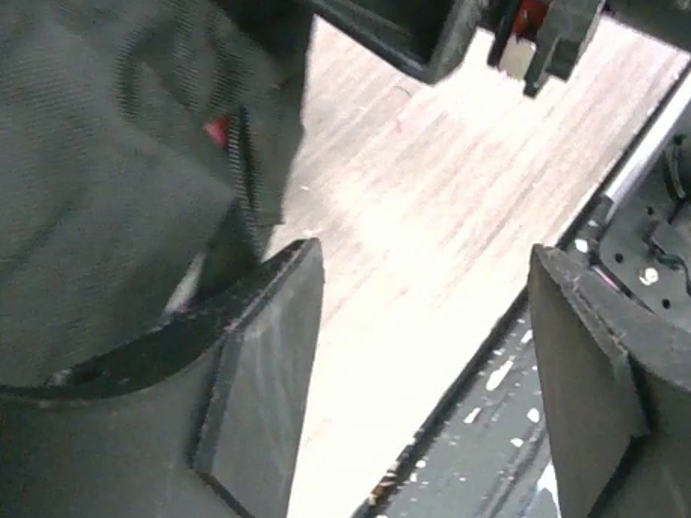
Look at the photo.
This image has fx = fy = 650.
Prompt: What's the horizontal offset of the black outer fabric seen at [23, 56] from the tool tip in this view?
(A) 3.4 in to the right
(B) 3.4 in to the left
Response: (B) 3.4 in to the left

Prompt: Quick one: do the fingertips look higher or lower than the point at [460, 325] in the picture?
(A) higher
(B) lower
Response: (A) higher

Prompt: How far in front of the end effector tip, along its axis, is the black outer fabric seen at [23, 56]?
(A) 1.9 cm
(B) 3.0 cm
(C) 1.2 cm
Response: (B) 3.0 cm

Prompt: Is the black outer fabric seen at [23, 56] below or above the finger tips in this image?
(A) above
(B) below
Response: (A) above

